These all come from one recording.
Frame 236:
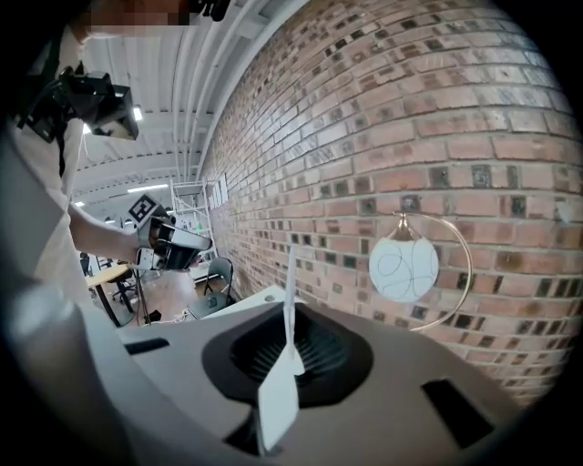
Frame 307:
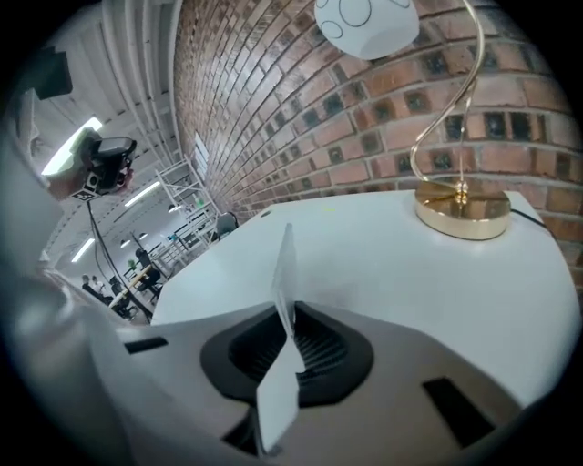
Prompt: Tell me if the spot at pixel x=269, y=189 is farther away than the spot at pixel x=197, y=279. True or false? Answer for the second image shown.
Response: true

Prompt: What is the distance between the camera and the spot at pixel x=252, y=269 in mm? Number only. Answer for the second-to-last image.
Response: 1150

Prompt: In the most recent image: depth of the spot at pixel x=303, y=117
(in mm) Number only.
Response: 330

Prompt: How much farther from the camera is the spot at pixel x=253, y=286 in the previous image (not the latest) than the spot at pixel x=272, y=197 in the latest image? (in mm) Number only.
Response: 501

